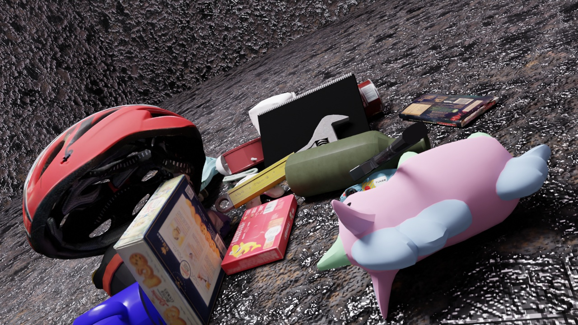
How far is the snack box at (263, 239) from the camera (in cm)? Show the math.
Opposite edges: (292, 194), (226, 274)
Physical span ≈ 14.9 cm
Apparent span = √((292 − 226)² + (274 − 194)²) = 104 px
Focal length ≈ 410 px
Depth = focal length × physical span / apparent span = 410 × 14.9 / 104 = 58.7 cm
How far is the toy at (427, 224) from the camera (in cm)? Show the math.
Opposite edges: (373, 289), (547, 146)
Physical span ≈ 21.5 cm
Apparent span = √((547 − 373)² + (289 − 146)²) = 225 px
Depth = focal length × physical span / apparent span = 410 × 21.5 / 225 = 39.2 cm
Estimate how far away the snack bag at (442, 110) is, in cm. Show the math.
Opposite edges: (399, 116), (498, 98)
Physical span ≈ 16.4 cm
Apparent span = √((498 − 399)² + (116 − 98)²) = 101 px
Depth = focal length × physical span / apparent span = 410 × 16.4 / 101 = 66.6 cm
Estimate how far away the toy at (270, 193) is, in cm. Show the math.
Opposite edges: (245, 204), (284, 189)
Physical span ≈ 7.3 cm
Apparent span = √((284 − 245)² + (204 − 189)²) = 42 px
Depth = focal length × physical span / apparent span = 410 × 7.3 / 42 = 71.3 cm
